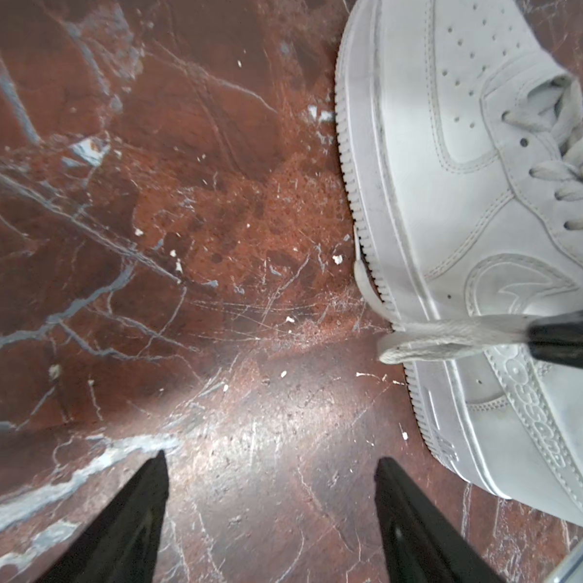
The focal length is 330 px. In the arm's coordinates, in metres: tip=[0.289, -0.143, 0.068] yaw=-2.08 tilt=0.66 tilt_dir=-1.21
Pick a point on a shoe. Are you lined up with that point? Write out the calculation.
Shoe: at (462, 202)
Where the gripper would land if lowered vertically: (206, 412)
Offset right in the image ≈ 0.104 m
Offset up in the image ≈ 0.089 m
Image right, in the arm's axes = (cos(yaw), sin(yaw)) = (cos(-2.08), sin(-2.08)) = (-0.487, -0.873)
Image up, in the arm's axes = (-sin(yaw), cos(yaw)) = (0.873, -0.487)
Move = offset right × image right + offset up × image up = 0.104 × (-0.487, -0.873) + 0.089 × (0.873, -0.487) = (0.027, -0.134) m
Goal = tip + move = (0.289, -0.143) + (0.027, -0.134) = (0.316, -0.277) m
Distance to move = √(0.027² + (-0.134)²) = 0.137 m
Lined up (within 0.02 m)? 0.137 ≥ 0.02, so no
